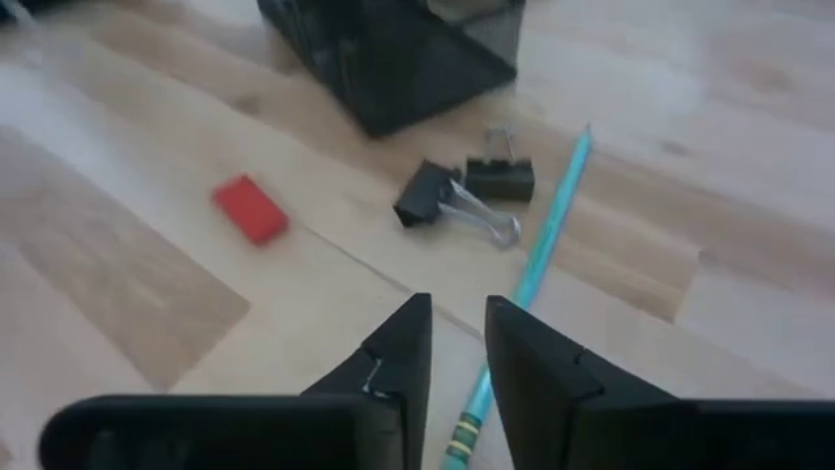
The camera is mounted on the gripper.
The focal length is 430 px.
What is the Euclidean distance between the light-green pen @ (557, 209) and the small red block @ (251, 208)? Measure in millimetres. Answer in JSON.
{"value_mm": 149}
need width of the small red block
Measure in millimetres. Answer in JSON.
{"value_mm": 21}
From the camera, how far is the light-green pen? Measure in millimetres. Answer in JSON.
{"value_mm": 201}
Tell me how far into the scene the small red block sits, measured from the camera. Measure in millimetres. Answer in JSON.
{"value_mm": 208}
